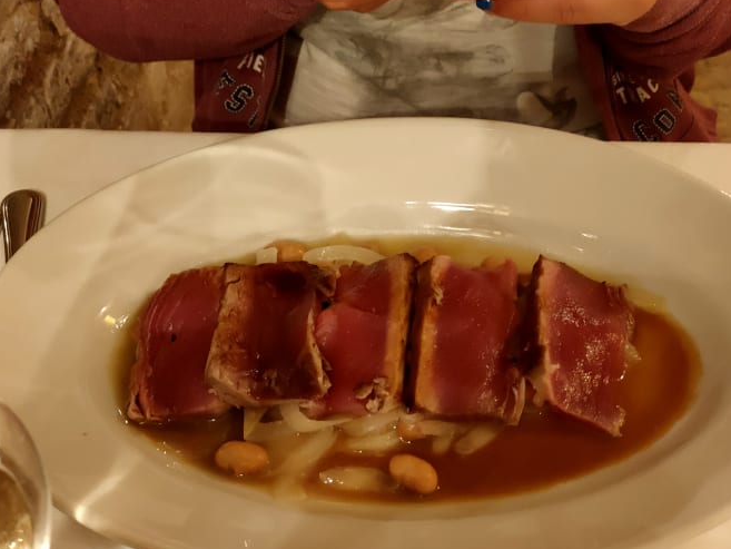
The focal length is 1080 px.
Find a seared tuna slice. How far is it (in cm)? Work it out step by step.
Pixel: (578, 344)
Edge pixels: (555, 261), (611, 434)
Span in the image = sqrt((611 - 555)**2 + (434 - 261)**2) = 182 px
Physical span ~ 6.6 cm
Depth = focal length * physical span / span in the image = 1080 * 6.6 / 182 = 39.2 cm
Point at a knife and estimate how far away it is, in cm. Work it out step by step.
Pixel: (20, 218)
Edge pixels: (7, 258), (31, 189)
Span in the image = sqrt((31 - 7)**2 + (258 - 189)**2) = 73 px
Physical span ~ 3.0 cm
Depth = focal length * physical span / span in the image = 1080 * 3.0 / 73 = 44.4 cm
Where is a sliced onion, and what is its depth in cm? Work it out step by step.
Pixel: (341, 254)
Edge pixels: (304, 254), (383, 256)
Span in the image = sqrt((383 - 304)**2 + (256 - 254)**2) = 79 px
Physical span ~ 3.2 cm
Depth = focal length * physical span / span in the image = 1080 * 3.2 / 79 = 43.7 cm
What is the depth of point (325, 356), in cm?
38.9
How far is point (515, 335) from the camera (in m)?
0.40
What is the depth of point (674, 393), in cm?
38.8
